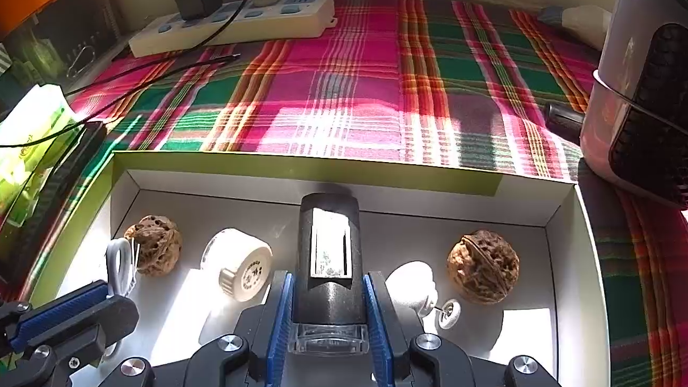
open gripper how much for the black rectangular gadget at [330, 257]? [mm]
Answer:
24mm
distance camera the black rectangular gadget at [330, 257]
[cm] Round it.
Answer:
12cm
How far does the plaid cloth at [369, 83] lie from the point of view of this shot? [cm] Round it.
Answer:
23cm
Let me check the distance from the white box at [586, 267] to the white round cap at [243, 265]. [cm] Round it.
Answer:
14cm
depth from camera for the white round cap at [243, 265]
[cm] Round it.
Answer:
12cm
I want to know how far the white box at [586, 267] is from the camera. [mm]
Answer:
94mm
